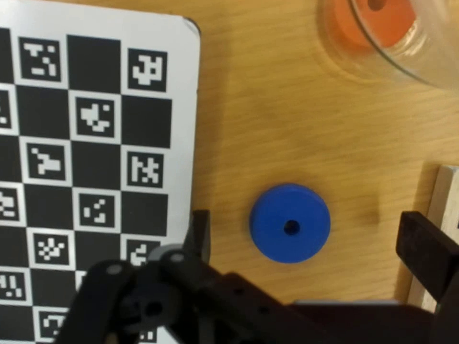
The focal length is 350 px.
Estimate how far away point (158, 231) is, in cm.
15.5
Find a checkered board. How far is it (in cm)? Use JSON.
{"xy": [97, 210], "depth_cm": 15.1}
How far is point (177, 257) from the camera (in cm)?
11.3
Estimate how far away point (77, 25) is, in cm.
13.0
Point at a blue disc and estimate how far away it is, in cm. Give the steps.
Location: (291, 199)
Edges: (249, 223), (330, 223)
Size in the image = 330 - 249 = 81 px
Actual size ~ 3.8 cm
Distance from the camera = focal length * actual size / size in the image = 350 * 3.8 / 81 = 16.4 cm
